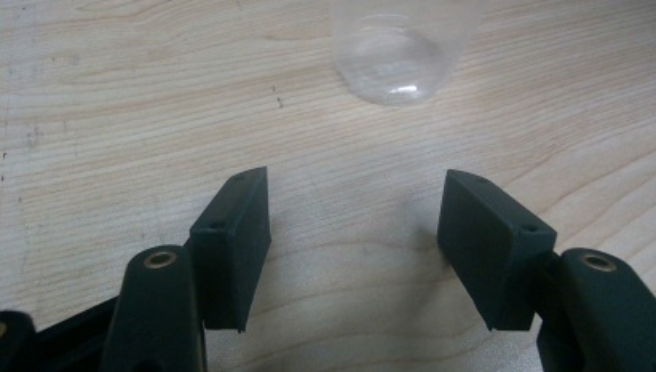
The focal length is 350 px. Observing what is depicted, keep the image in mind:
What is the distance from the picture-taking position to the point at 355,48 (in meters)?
0.15

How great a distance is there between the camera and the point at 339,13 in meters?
0.16

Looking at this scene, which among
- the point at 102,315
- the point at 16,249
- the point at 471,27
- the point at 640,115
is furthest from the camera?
the point at 471,27

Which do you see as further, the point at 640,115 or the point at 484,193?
the point at 640,115

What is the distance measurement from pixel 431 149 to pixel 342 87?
0.04m

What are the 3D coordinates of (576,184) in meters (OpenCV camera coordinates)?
(0.086, -0.001, 0.120)

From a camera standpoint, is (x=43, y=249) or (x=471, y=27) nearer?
(x=43, y=249)

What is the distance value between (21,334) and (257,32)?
0.14 m

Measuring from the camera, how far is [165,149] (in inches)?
4.86

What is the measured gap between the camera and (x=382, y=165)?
0.12m

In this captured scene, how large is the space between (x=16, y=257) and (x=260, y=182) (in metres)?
0.08

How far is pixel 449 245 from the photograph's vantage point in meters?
0.10

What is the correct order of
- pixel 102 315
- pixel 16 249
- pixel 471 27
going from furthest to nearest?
pixel 471 27 → pixel 16 249 → pixel 102 315

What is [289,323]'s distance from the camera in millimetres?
96

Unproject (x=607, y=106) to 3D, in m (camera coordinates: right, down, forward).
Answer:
(0.111, -0.032, 0.138)

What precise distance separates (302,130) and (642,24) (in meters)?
0.17

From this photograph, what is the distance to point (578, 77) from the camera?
0.14m

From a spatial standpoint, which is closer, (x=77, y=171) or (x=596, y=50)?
(x=77, y=171)

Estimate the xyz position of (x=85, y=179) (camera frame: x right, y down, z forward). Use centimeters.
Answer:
(-8.3, -0.2, 11.7)

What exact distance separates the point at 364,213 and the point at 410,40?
0.09m

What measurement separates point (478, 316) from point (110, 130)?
13.9 cm

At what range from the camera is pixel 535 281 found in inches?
2.72

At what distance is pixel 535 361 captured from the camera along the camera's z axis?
0.09m
